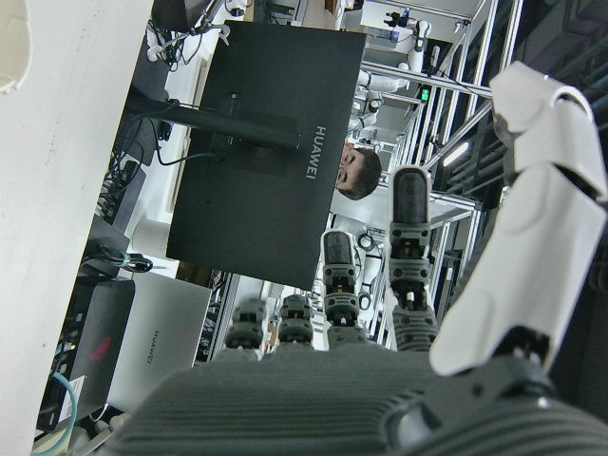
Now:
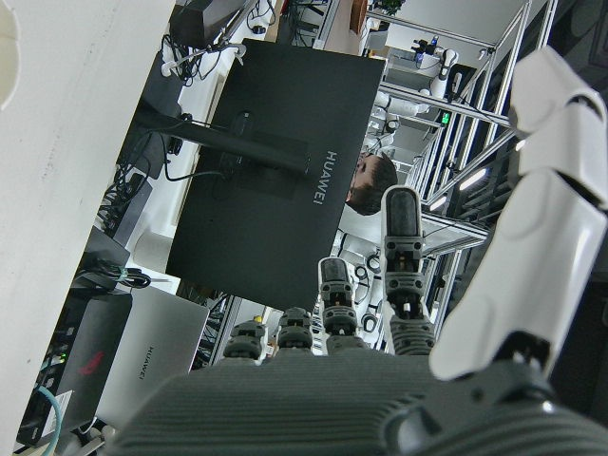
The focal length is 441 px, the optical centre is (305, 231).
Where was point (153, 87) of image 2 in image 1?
[141, 73]
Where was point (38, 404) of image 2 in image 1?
[52, 390]
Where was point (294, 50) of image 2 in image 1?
[276, 28]
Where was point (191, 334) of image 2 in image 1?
[194, 317]
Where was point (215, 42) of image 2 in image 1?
[197, 25]
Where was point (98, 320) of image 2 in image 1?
[104, 306]
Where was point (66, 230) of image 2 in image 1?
[70, 216]
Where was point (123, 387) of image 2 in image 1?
[132, 371]
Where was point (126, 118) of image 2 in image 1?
[119, 103]
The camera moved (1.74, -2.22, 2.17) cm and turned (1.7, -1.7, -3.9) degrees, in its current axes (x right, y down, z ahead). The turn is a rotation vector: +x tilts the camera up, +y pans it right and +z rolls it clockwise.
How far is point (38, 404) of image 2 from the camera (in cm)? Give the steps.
Match in image 1: (52, 390)
Lens distortion: small
Without the rotation = (52, 390) rotated by (-1.7, 1.7, 3.9) degrees = (56, 385)
Shift in y = 385 - 404 = -19 px
Pixels from centre = 385 - 231 = 154 px
Depth = (focal length × move down - pixels from centre × move ahead) / shift = (441 × (-2.22) - 154 × 2.17) / (-19) = (-979.02 - 334.18) / (-19) = -1313.2 / (-19) = 69.1 cm
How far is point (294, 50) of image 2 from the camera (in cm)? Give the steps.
Match in image 1: (276, 28)
Lens distortion: small
Without the rotation = (276, 28) rotated by (-1.7, 1.7, 3.9) degrees = (303, 43)
Shift in x = 303 - 294 = 9 px, too small to triangulate
Depth by eye ≈ 87.6 cm
